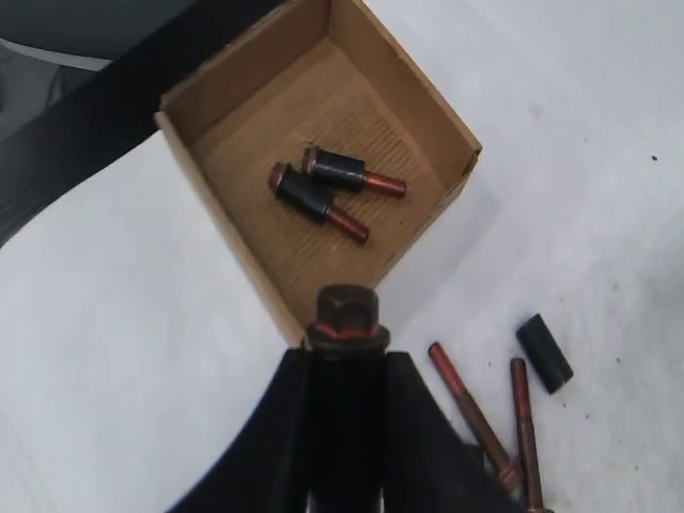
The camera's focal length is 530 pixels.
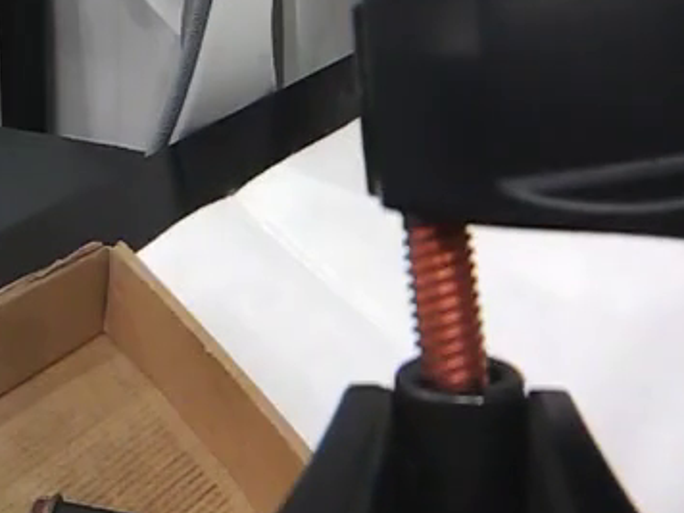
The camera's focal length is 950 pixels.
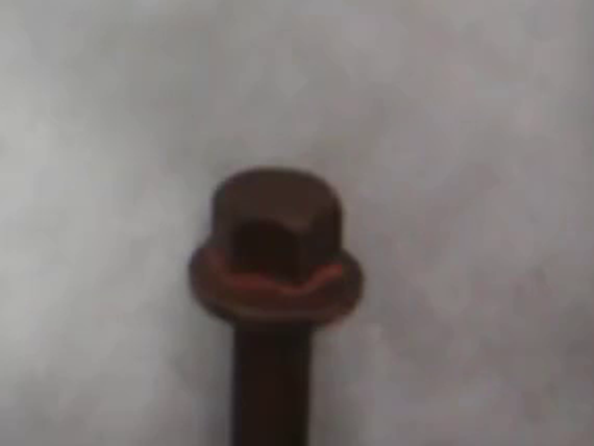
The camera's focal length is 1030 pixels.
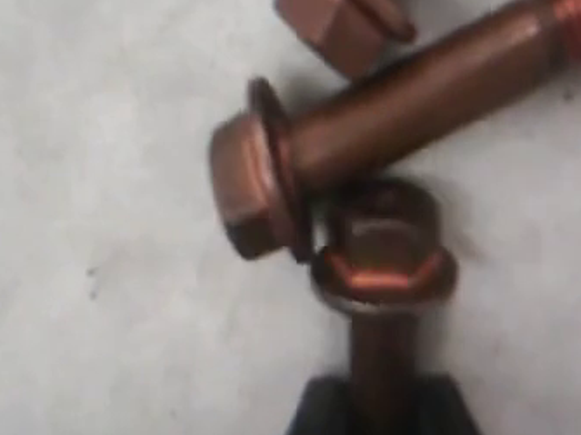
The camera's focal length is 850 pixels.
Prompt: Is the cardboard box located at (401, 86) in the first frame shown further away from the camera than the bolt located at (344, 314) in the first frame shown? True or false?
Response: True

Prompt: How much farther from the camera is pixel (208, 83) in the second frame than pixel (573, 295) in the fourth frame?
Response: 48.7 cm

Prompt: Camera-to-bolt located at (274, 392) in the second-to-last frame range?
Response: 10.6 cm

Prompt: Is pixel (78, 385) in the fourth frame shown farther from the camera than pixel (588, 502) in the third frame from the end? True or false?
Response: True

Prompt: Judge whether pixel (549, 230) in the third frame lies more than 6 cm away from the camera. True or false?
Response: True

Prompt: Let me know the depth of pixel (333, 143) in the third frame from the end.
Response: 58.8 cm

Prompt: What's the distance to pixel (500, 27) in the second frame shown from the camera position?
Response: 10.7 cm

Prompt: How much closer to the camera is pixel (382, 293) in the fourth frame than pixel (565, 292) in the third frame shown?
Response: 2.5 cm

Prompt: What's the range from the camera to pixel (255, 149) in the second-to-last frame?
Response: 11.1 cm

